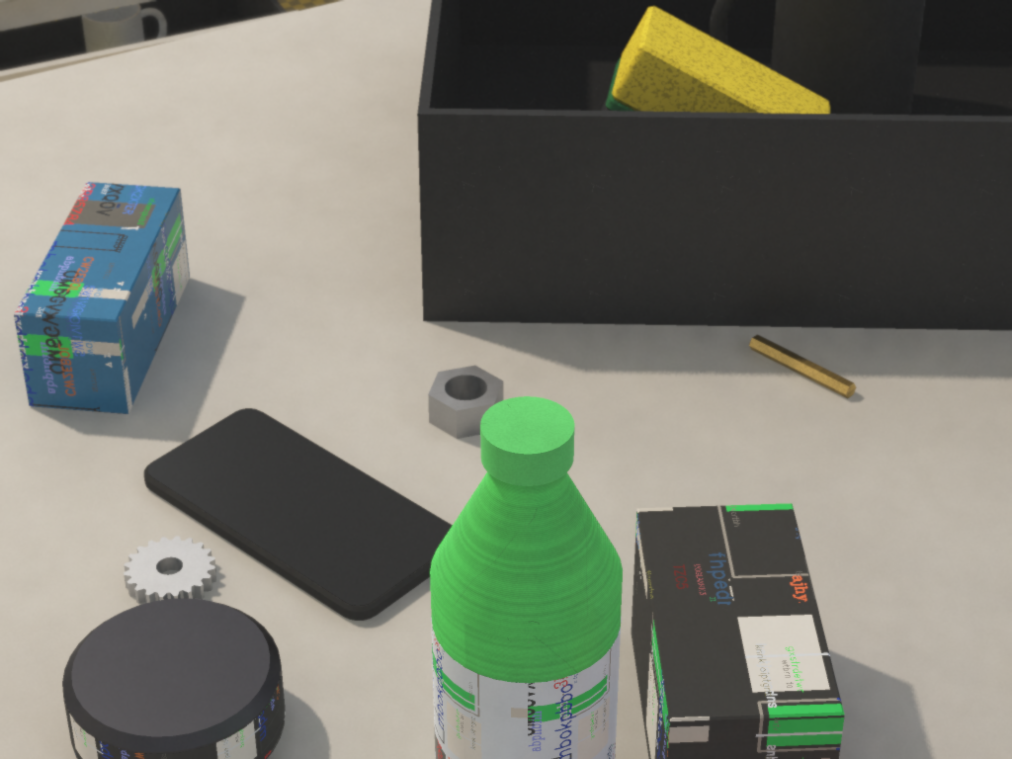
The camera is separated from the box @ (x=103, y=297) by 100 centimeters.
Looking through the camera, the bottle @ (x=526, y=603) is about 69 centimeters away.
From the lens, the point at (x=85, y=697) is about 82 centimeters away.
The camera's distance to the point at (x=828, y=289) comes out to 106 centimeters.
The range from the camera to the point at (x=301, y=233) is 115 centimeters.
Between the point at (x=785, y=730) and the point at (x=489, y=302), the lens is nearest to the point at (x=785, y=730).
Comparing the point at (x=784, y=618) and the point at (x=596, y=161), the smaller distance from the camera belongs to the point at (x=784, y=618).
The distance of the bottle @ (x=526, y=603) from the box @ (x=103, y=297) is about 39 centimeters.
